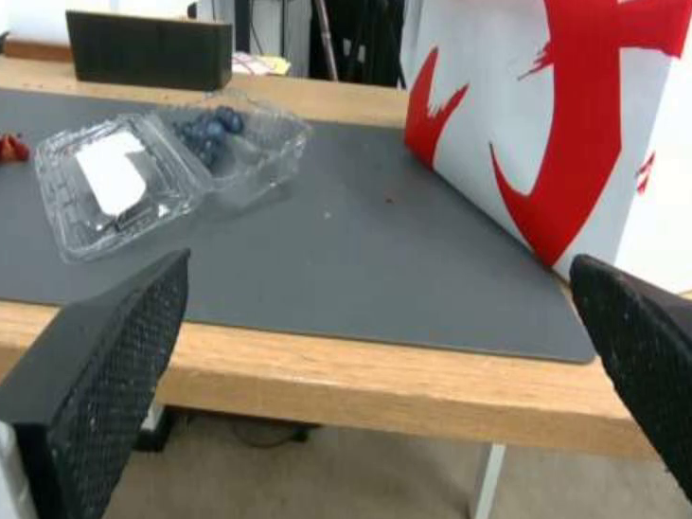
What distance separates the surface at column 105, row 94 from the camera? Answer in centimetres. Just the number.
66.4

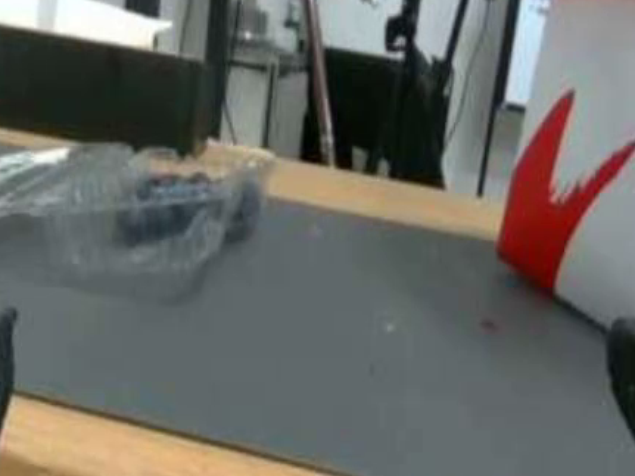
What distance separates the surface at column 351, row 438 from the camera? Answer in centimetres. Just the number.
25.9

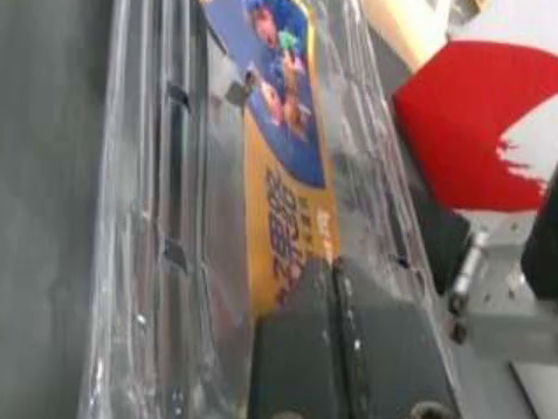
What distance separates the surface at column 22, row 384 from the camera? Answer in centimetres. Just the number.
10.5

